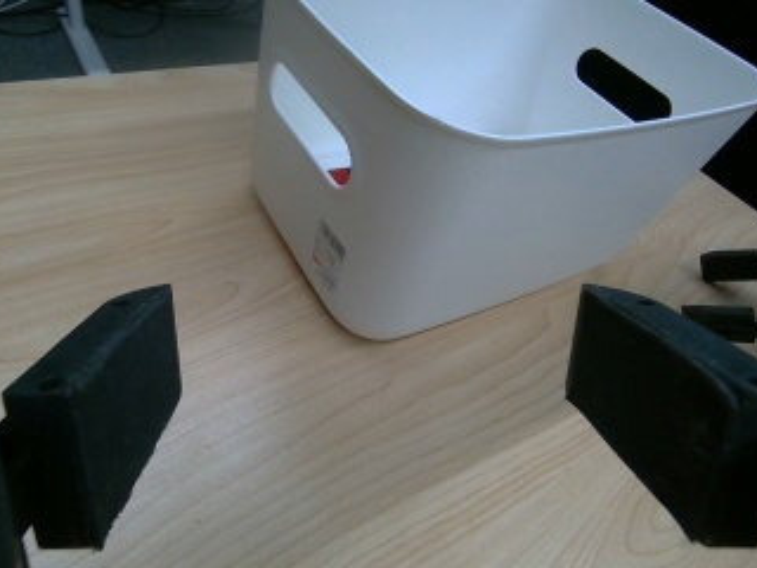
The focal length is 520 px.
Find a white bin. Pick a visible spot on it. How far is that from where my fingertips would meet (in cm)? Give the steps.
Where the fingertips would meet: pixel (368, 318), depth ~ 11.4 cm
White bin: pixel (552, 207), depth ~ 24.3 cm
Ahead = object depth - fingertip depth = 24.3 - 11.4 = 12.9 cm
Right of the fingertips ~ 9.8 cm
Down from the fingertips ~ -4.4 cm
Straight-line distance = sqrt(ahead**2 + right**2 + down**2) = sqrt(12.9**2 + 9.8**2 + (-4.4)**2) = 16.8 cm
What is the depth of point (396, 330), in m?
0.283
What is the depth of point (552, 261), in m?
0.310
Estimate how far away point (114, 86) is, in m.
0.407
